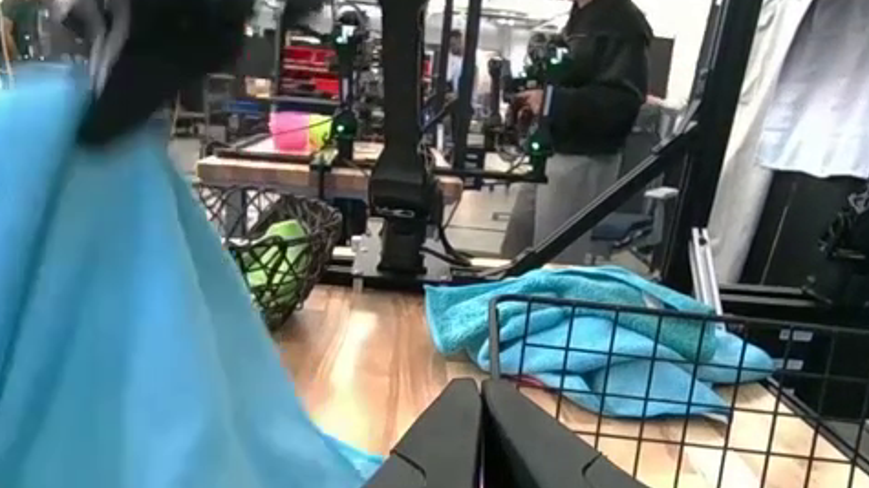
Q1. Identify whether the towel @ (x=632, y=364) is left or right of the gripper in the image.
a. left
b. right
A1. b

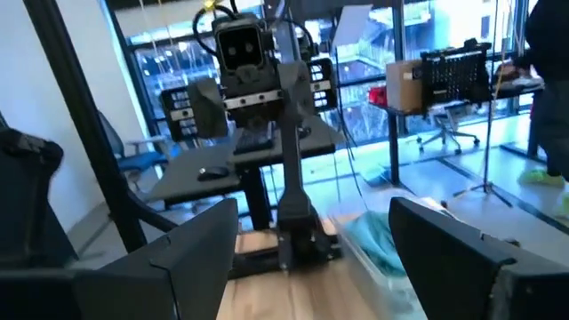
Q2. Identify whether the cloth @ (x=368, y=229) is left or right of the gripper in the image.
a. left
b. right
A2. b

